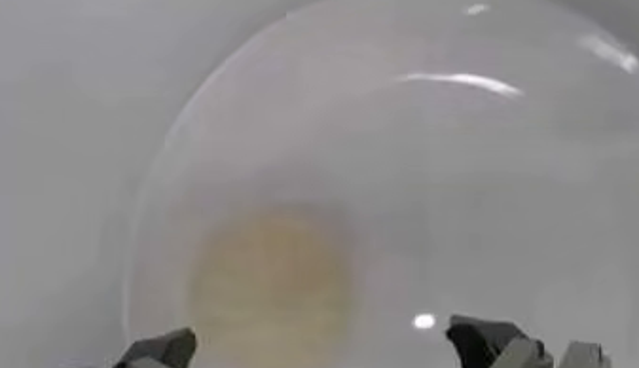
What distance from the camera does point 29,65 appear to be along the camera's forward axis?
1.059 feet

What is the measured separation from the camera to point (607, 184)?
1.113 ft

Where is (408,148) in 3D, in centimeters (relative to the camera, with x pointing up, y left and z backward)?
(1.8, -4.6, -33.1)

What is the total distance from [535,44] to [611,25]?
0.179 ft

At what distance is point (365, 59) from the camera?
32.4cm

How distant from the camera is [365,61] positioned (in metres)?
0.324

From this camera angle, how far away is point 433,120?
0.332 meters

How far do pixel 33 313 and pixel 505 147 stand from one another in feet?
0.861

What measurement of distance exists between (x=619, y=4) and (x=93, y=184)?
30.3 centimetres

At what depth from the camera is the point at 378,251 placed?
1.080 ft

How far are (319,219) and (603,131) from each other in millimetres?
158

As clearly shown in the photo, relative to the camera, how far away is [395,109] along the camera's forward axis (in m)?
0.329

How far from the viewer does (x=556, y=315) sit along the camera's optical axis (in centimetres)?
33.7

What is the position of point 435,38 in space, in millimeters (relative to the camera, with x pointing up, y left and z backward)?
(75, -59, -328)

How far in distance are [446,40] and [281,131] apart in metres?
0.098

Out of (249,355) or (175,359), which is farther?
(249,355)

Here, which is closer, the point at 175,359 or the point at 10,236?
the point at 175,359

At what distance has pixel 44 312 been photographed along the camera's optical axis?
31.7 cm

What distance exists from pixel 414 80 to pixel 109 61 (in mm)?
161

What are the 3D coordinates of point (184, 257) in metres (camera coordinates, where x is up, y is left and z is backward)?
(-0.037, 0.069, -0.315)

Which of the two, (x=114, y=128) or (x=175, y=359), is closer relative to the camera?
(x=175, y=359)
